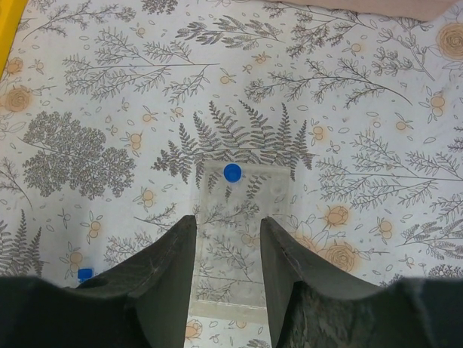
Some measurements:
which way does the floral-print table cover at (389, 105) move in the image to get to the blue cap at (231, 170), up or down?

down

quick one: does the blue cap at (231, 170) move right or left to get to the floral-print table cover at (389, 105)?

right

